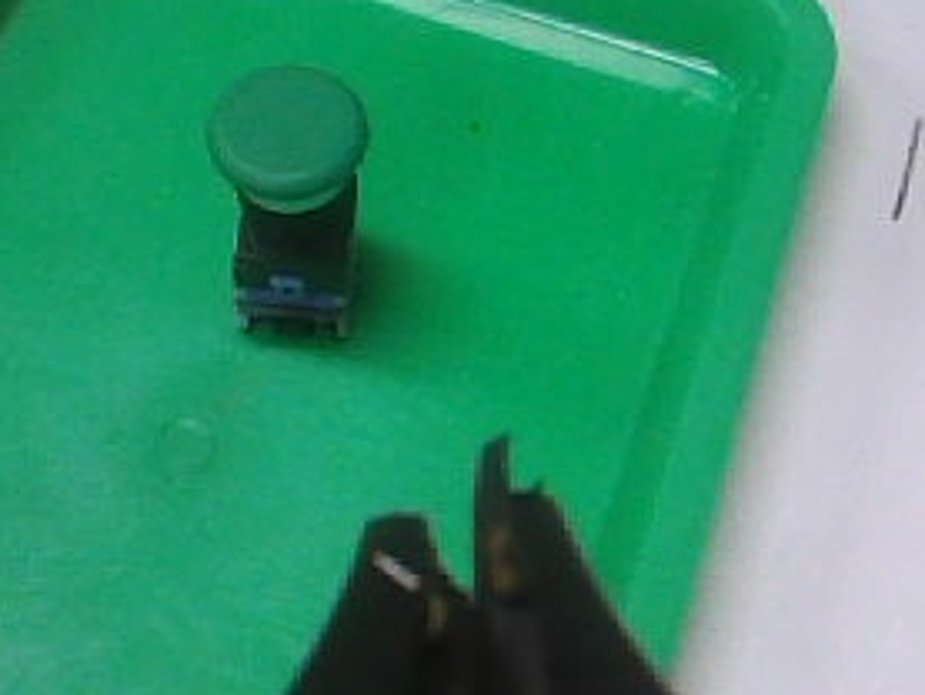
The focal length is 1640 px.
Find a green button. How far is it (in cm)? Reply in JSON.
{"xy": [288, 125], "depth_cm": 38.4}
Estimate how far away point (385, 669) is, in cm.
8.9
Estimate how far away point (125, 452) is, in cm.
41.5
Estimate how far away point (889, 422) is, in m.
0.43
